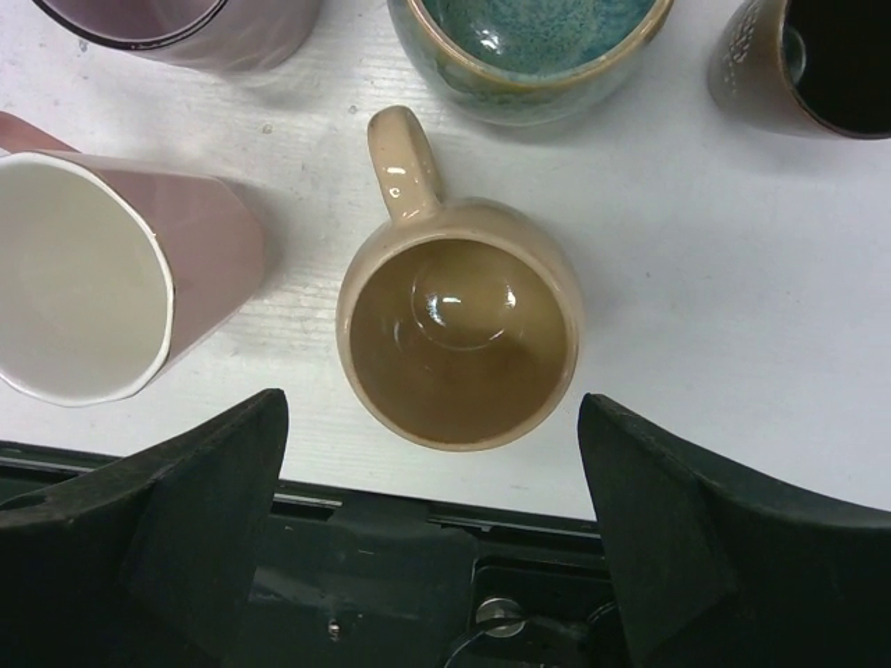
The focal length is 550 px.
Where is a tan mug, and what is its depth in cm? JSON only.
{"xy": [460, 306], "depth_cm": 27.6}
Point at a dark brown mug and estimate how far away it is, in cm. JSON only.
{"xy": [837, 61], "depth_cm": 21.3}
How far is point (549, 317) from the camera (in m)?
0.223
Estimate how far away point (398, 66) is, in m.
0.251
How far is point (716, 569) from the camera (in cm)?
7.6
